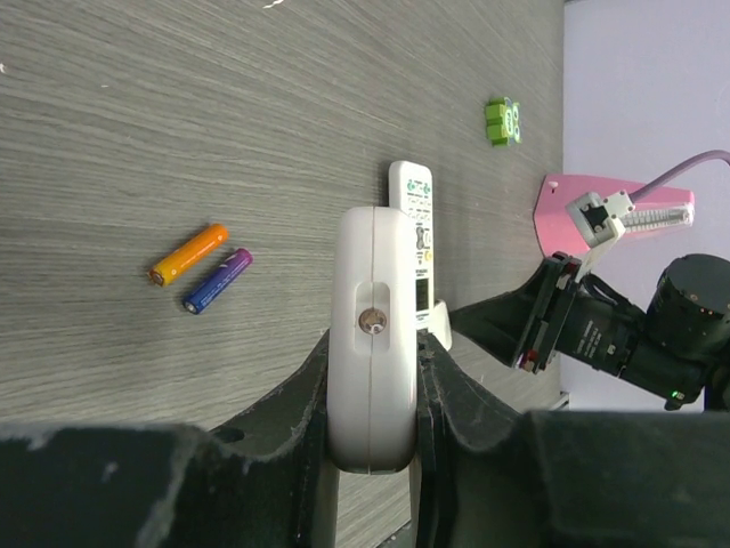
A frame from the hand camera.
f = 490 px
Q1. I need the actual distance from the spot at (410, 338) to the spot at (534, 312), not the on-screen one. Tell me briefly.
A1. approx 13.2 in

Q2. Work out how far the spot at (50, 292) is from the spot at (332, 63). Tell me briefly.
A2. I'd say 9.0 in.

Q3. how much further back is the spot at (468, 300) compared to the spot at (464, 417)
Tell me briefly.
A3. The gap is 17.4 in.

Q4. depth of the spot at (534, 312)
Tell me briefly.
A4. Approximately 15.9 in.

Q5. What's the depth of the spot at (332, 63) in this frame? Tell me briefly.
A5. Its depth is about 13.3 in.

